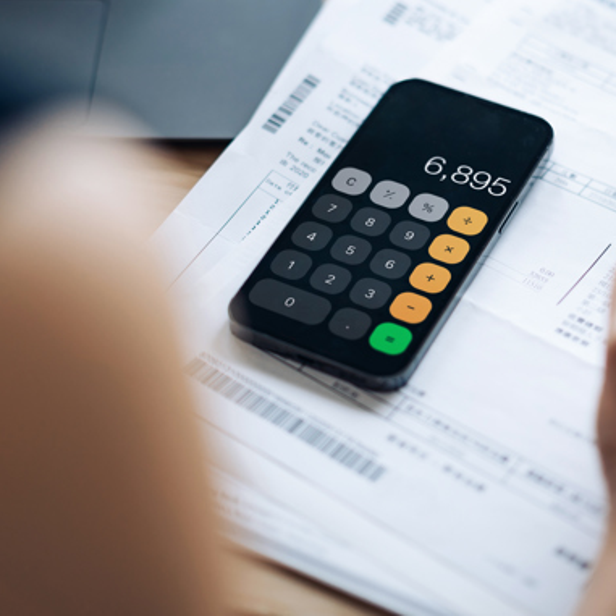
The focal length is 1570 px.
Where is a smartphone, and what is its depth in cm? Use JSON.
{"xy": [393, 233], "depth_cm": 65.5}
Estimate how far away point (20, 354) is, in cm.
51.5
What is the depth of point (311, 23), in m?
0.762
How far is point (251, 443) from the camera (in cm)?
60.6
